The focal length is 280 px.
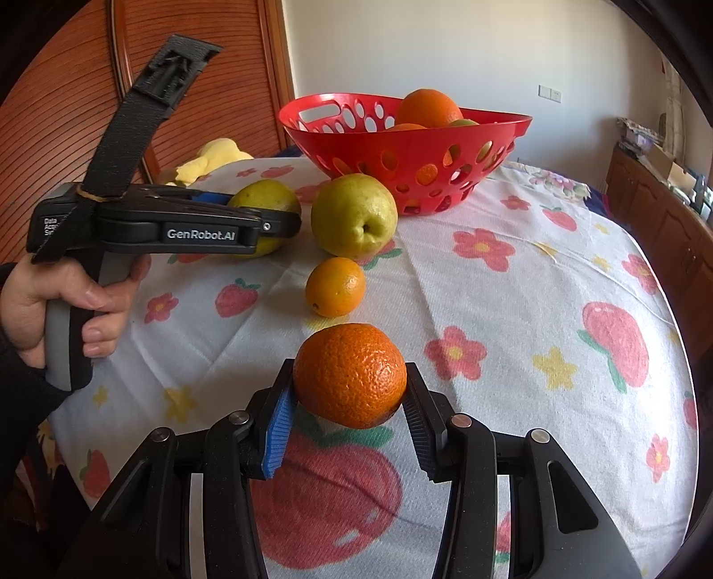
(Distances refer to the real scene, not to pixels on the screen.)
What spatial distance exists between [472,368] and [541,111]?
2.069 m

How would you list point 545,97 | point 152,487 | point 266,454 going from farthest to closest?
point 545,97 → point 266,454 → point 152,487

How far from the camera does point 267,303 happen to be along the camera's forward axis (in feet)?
0.574

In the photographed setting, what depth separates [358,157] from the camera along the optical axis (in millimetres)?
170

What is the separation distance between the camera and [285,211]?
0.180 meters

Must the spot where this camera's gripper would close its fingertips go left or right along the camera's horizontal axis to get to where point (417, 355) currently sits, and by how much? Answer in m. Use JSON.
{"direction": "right", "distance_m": 0.035}

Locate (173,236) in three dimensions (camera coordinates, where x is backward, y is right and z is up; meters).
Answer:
(-0.099, -0.076, 0.025)

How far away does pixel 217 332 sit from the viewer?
0.528 feet

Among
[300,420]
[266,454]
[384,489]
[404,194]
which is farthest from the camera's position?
[404,194]

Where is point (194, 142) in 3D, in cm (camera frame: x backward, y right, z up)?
(-73.0, -53.5, 52.6)

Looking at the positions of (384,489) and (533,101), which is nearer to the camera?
(384,489)

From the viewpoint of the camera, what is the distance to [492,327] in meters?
0.149

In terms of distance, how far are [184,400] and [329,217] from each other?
5.52 inches

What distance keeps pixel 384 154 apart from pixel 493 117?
0.190 m

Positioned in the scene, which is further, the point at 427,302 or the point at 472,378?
the point at 427,302

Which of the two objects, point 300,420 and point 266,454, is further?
point 300,420

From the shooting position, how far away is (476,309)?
0.159m

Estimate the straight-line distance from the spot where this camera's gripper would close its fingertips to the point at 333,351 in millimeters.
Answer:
39

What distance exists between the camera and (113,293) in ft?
0.337

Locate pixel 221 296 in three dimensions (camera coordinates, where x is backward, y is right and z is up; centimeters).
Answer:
(-18.4, -9.3, -0.2)

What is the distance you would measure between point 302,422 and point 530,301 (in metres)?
0.161

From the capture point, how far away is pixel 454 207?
0.247 m

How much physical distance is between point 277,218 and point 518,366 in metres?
0.173

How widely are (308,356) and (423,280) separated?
0.360 ft

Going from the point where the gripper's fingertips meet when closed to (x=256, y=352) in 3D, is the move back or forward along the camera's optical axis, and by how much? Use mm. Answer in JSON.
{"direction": "forward", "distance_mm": 20}

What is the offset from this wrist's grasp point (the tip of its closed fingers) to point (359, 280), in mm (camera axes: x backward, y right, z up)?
(-24, 4, 44)

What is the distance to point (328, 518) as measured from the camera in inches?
3.41
